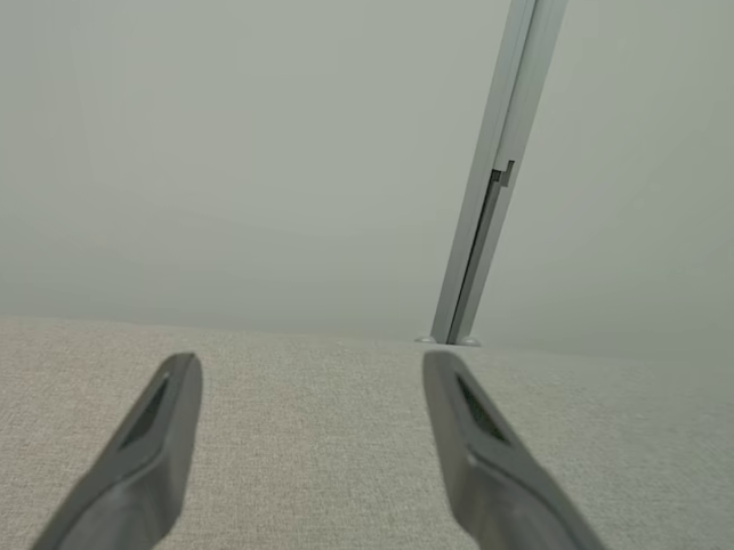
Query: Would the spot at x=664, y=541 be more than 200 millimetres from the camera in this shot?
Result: yes
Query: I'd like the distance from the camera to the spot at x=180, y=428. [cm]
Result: 8.4 centimetres
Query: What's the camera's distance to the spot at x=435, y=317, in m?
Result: 0.834 metres
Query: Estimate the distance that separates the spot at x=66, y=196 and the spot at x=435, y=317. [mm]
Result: 524 millimetres
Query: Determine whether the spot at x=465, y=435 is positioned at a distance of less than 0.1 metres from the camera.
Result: yes
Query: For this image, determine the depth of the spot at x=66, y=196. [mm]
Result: 677 millimetres
